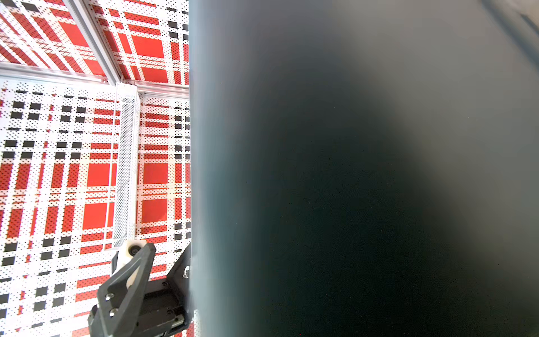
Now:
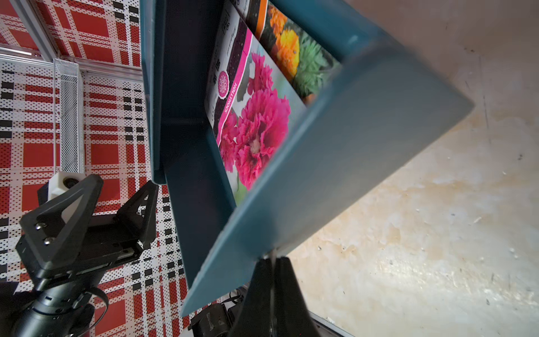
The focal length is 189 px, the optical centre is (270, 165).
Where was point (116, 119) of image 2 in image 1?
[167, 138]
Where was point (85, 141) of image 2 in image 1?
[139, 161]
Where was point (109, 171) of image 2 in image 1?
[158, 191]
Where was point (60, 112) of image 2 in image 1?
[120, 133]
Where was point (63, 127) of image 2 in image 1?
[121, 147]
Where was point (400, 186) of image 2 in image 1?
out of view
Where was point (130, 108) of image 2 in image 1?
[180, 126]
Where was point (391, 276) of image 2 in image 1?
out of view
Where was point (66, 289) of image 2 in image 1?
out of view
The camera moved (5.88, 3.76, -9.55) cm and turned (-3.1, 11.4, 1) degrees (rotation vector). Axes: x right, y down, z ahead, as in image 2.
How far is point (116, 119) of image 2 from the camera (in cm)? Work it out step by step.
In image 1: (167, 138)
Lens distortion: small
Without the rotation = (167, 138) rotated by (3.1, -11.4, -1) degrees = (109, 125)
Disparity in x = 109 − 116 = -7 px, too small to triangulate
Depth by eye ≈ 68.7 cm
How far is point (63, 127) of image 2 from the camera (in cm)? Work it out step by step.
In image 1: (121, 147)
Lens distortion: small
Without the rotation = (121, 147) rotated by (3.1, -11.4, -1) degrees = (45, 135)
Disparity in x = 45 − 63 = -18 px
Pixels from centre = 45 − 270 = -225 px
Depth = (focal length × move right − pixels from centre × move ahead) ÷ disparity = (189 × 5.88 − (-225) × (-9.55)) ÷ (-18) = (1111.32 − 2148.75) ÷ (-18) = -1037.43 ÷ (-18) = 57.6 cm
